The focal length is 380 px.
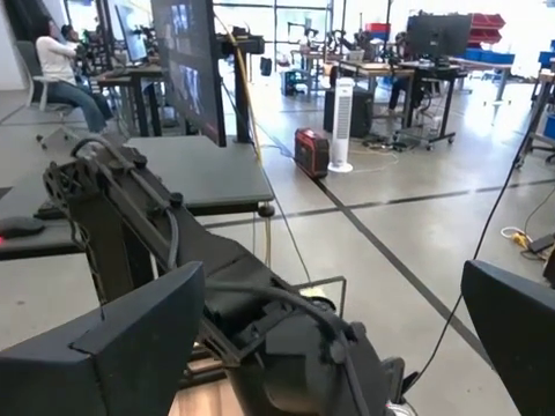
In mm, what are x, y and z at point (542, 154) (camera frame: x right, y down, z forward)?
(3310, -671, 4420)

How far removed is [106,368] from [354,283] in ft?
7.524

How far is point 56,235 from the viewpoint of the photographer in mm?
977

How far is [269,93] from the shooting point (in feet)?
20.424

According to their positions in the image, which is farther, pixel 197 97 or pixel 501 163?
pixel 501 163

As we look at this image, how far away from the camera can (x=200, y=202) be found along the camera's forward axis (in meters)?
0.986

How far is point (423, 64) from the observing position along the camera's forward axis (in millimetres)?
4580

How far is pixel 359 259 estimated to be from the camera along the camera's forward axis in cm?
248.4

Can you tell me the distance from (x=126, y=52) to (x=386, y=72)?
275.8 centimetres

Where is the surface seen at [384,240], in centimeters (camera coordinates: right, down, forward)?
(78.4, 24.0, 268.8)

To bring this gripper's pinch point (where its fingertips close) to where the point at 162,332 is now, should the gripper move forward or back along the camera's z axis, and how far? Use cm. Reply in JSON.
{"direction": "back", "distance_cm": 2.6}

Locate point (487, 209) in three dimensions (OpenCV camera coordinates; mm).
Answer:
(1824, 15, 3122)

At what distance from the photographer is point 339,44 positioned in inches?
184.78

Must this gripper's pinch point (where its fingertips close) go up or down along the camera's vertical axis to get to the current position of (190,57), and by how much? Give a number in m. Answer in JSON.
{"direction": "up", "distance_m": 0.401}

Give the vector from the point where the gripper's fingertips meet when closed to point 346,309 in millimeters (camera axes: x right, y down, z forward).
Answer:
(367, 543, 1951)

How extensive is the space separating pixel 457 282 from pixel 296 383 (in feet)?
7.641

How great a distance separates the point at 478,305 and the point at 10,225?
1.123 metres

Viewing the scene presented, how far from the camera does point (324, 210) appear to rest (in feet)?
10.163

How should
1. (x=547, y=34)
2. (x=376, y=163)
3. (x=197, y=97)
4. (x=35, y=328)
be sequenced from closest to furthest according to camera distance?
(x=197, y=97) < (x=35, y=328) < (x=376, y=163) < (x=547, y=34)

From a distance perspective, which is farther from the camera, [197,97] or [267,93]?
[267,93]

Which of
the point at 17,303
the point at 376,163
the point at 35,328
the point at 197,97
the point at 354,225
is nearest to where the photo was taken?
the point at 197,97

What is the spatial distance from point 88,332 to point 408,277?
242.9cm

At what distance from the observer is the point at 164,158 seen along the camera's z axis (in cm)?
125.0

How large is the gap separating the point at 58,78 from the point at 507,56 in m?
5.404

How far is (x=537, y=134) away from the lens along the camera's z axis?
3871 millimetres

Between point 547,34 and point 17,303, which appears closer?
point 17,303

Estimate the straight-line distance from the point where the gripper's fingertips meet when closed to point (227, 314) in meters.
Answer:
0.185
